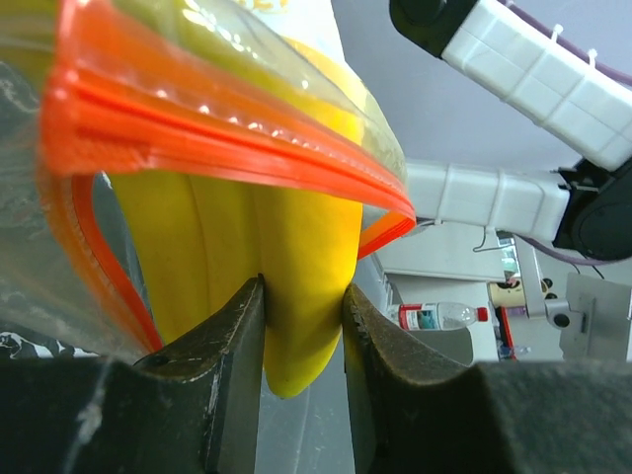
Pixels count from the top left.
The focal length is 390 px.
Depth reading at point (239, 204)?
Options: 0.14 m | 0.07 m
0.14 m
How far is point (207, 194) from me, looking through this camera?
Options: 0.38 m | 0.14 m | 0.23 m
0.14 m
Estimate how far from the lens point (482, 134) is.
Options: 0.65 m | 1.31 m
0.65 m
